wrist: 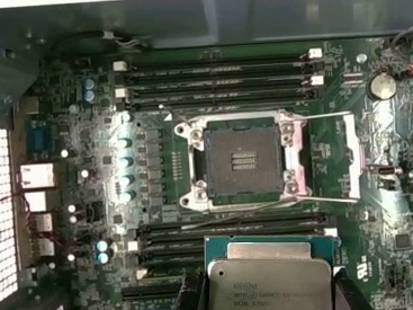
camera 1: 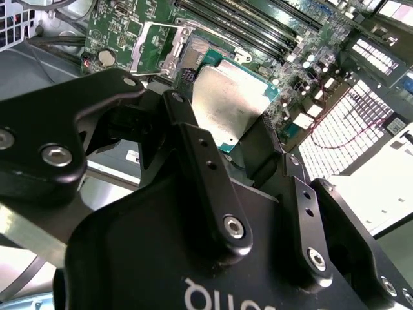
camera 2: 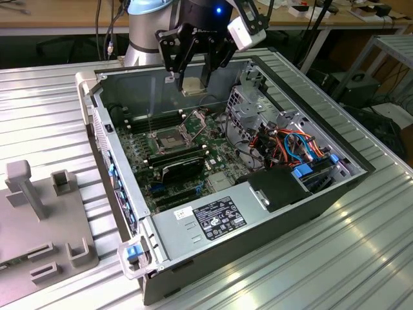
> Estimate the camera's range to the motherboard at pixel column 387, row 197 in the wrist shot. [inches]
It's 13.5 inches away.
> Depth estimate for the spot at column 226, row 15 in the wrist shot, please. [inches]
Around 10.6 inches.
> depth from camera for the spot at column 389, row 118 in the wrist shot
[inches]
13.4 inches or so.
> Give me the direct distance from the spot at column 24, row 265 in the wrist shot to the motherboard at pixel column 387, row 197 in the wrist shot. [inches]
Best guess: 10.8 inches.
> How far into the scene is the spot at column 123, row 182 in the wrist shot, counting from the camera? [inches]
Around 13.7 inches.
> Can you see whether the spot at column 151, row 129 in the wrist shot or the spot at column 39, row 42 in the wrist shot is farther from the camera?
The farther one is the spot at column 151, row 129 in the wrist shot.
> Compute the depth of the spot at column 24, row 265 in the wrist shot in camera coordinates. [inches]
Looks like 13.0 inches.
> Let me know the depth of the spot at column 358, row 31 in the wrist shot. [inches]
I'd estimate 12.8 inches.
